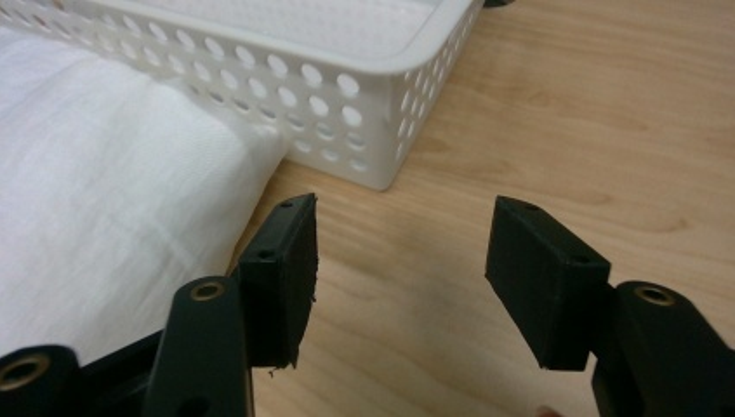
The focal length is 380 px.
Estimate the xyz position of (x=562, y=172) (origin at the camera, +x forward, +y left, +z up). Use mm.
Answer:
(195, -101, 19)

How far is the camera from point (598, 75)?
23.4 centimetres

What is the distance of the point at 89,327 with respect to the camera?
4.54 inches

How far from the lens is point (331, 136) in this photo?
0.168 m

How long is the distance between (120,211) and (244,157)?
4.9 cm

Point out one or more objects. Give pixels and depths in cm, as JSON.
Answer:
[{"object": "cloth", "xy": [103, 200], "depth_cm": 12.8}]

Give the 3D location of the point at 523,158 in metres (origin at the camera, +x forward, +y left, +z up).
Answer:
(0.201, -0.083, 0.026)

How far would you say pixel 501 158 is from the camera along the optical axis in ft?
0.662

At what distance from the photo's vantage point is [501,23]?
0.875 feet

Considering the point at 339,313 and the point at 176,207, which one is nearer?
the point at 176,207

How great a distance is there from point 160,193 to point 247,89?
0.059 meters

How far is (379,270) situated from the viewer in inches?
6.72

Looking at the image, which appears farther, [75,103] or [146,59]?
[146,59]

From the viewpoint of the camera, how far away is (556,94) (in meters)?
0.226

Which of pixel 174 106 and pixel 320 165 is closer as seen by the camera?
pixel 174 106

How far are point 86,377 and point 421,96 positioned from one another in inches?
6.34

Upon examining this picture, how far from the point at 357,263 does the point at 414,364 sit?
49mm

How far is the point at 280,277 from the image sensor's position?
0.071m
